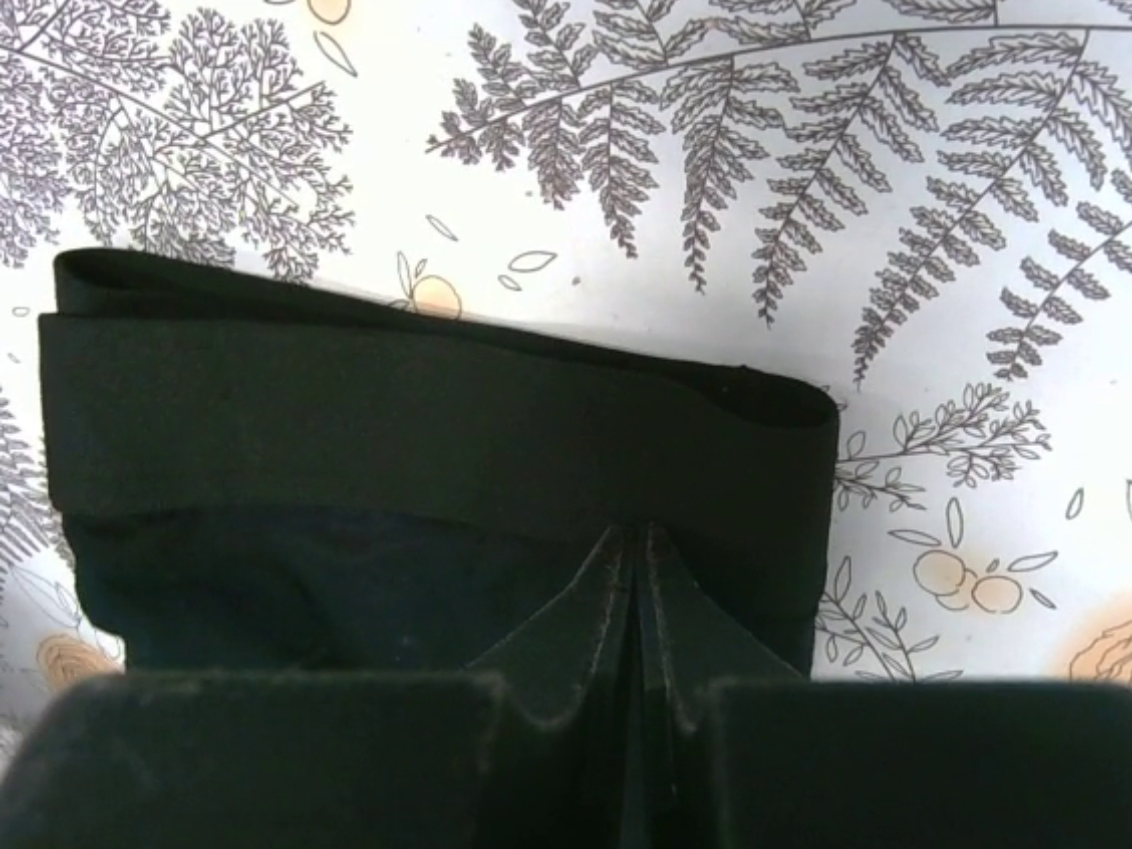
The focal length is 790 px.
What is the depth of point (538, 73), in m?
0.125
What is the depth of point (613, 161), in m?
0.127
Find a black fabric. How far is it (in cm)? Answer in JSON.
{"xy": [302, 476], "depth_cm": 15.7}
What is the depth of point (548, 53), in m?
0.123
